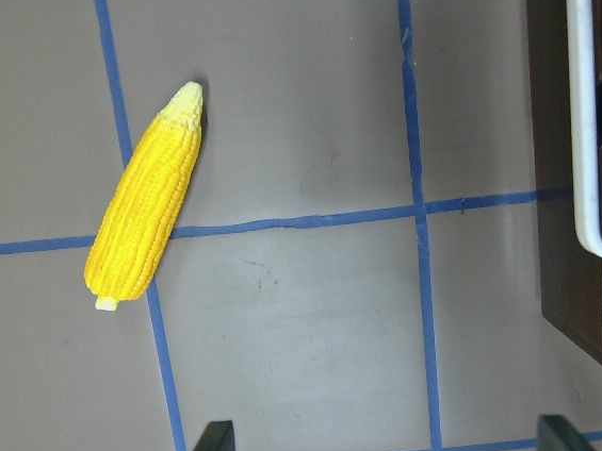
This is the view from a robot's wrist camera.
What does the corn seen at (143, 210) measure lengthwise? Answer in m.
0.219 meters
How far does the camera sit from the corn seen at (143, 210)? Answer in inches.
16.1 inches
